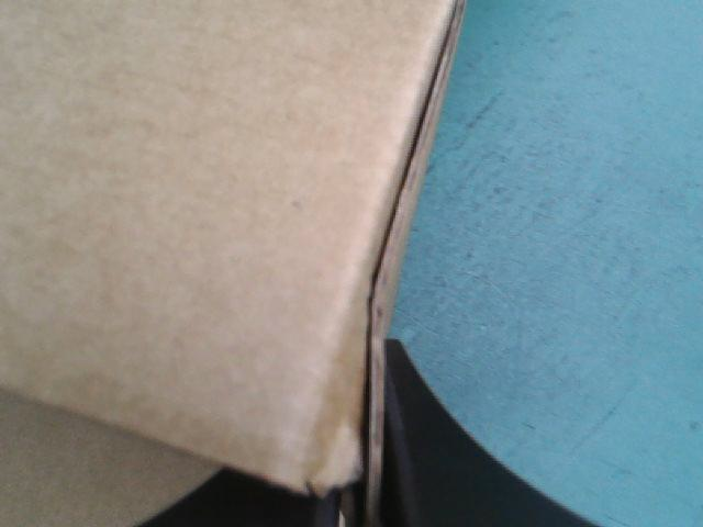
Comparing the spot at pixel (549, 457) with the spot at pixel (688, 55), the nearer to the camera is the spot at pixel (549, 457).
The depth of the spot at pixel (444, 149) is 0.295 m.
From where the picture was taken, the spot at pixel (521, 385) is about 0.252 m away.
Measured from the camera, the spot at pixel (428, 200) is 0.285 m away.
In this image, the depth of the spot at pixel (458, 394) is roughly 0.251 m.
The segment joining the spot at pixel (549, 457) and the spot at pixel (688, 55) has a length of 0.240 m.
